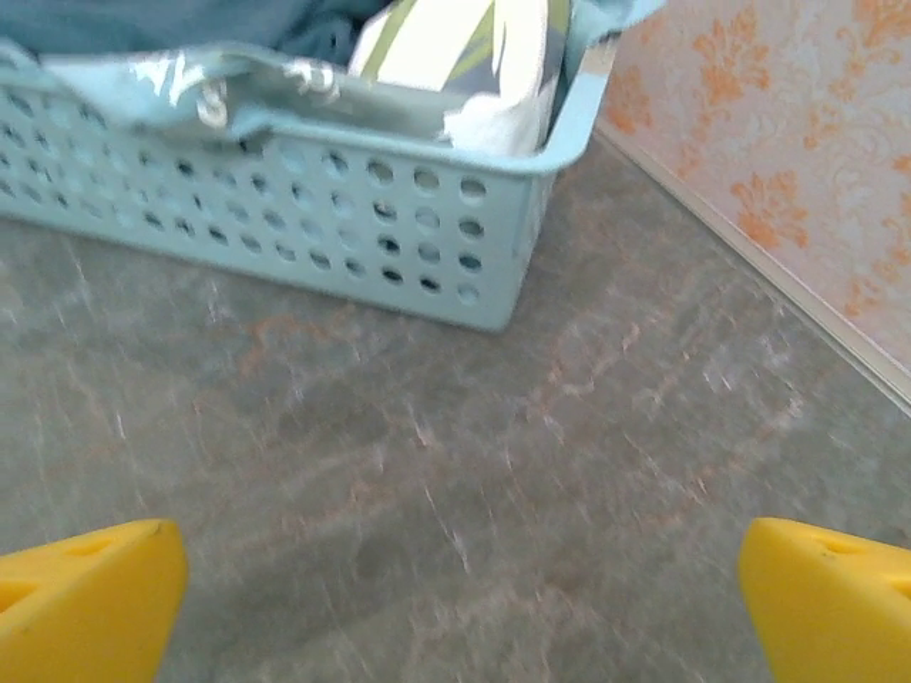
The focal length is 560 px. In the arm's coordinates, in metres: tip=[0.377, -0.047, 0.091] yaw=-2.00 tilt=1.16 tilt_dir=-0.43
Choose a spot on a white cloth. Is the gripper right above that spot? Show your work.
White cloth: at (456, 50)
Where the gripper would land: (461, 646)
Error right in the image ≈ -0.002 m
Error up in the image ≈ 0.152 m
Image right, in the arm's axes = (cos(yaw), sin(yaw)) = (cos(-2.00), sin(-2.00)) = (-0.416, -0.909)
Image up, in the arm's axes = (-sin(yaw), cos(yaw)) = (0.909, -0.416)
Move = error right × image right + error up × image up = -0.002 × (-0.416, -0.909) + 0.152 × (0.909, -0.416) = (0.139, -0.061) m
Target = tip + move = (0.377, -0.047) + (0.139, -0.061) = (0.516, -0.108) m
Length of the move = √(0.139² + (-0.061)²) = 0.152 m
Lined up (within 0.02 m)? 0.152 ≥ 0.02, so no
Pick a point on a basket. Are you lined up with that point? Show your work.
Basket: at (313, 214)
Where the gripper would land: (461, 646)
Error right in the image ≈ -0.052 m
Error up in the image ≈ 0.125 m
Image right, in the arm's axes = (cos(yaw), sin(yaw)) = (cos(-2.00), sin(-2.00)) = (-0.416, -0.909)
Image up, in the arm's axes = (-sin(yaw), cos(yaw)) = (0.909, -0.416)
Move = error right × image right + error up × image up = -0.052 × (-0.416, -0.909) + 0.125 × (0.909, -0.416) = (0.135, -0.005) m
Target = tip + move = (0.377, -0.047) + (0.135, -0.005) = (0.512, -0.052) m
Length of the move = √(0.135² + (-0.005)²) = 0.135 m
Lined up (within 0.02 m)? 0.135 ≥ 0.02, so no
